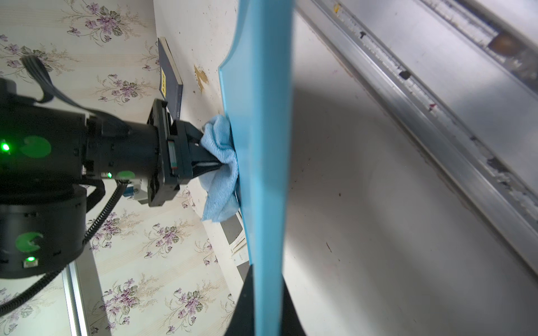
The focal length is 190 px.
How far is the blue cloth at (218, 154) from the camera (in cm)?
22.9
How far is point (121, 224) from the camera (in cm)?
69.0
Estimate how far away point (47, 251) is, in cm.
14.7
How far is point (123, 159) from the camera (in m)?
0.17
